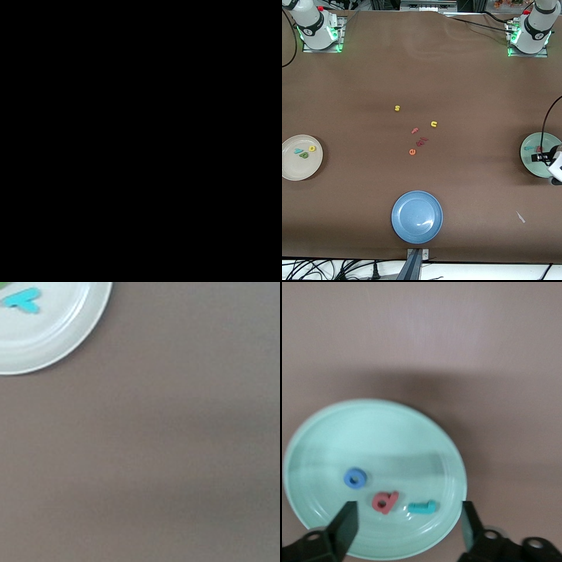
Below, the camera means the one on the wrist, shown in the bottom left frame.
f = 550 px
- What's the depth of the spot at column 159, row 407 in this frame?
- Around 574 millimetres
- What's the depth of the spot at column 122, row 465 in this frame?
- Around 581 millimetres
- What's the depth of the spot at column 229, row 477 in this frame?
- Around 610 millimetres
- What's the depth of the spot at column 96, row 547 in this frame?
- Around 599 millimetres
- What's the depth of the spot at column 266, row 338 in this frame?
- Around 580 millimetres
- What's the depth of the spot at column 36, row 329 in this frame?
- Around 520 millimetres
